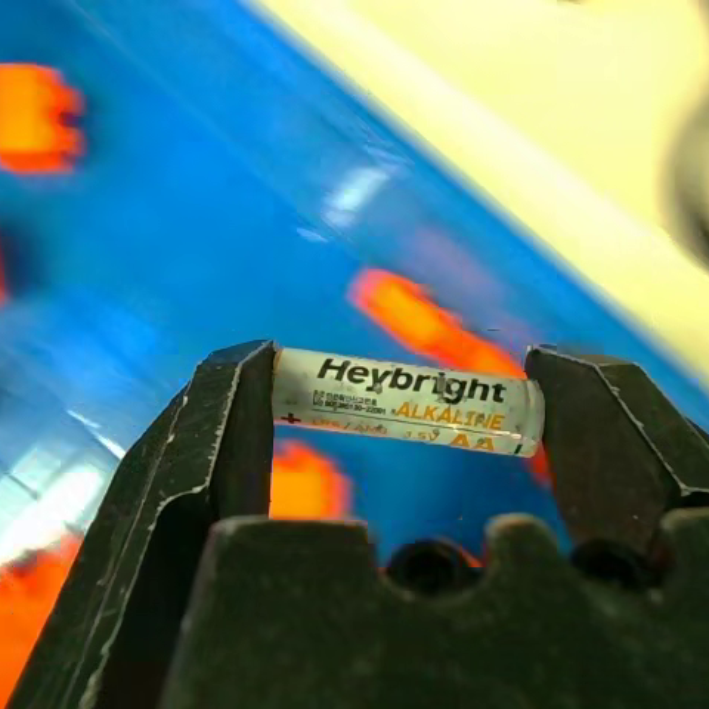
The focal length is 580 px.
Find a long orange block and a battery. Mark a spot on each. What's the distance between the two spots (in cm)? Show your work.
Long orange block: pixel (24, 104), depth ≈ 18.2 cm
Battery: pixel (336, 392), depth ≈ 10.1 cm
Gap across the image ≈ 13.4 cm
Depth gap = 18.2 − 10.1 = 8.1 cm
Distance = √(gap across the image² + depth gap²) = √(13.4² + 8.1²) = 15.7 cm
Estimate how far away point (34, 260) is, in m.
0.185
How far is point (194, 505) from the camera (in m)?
0.062
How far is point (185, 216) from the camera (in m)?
0.193
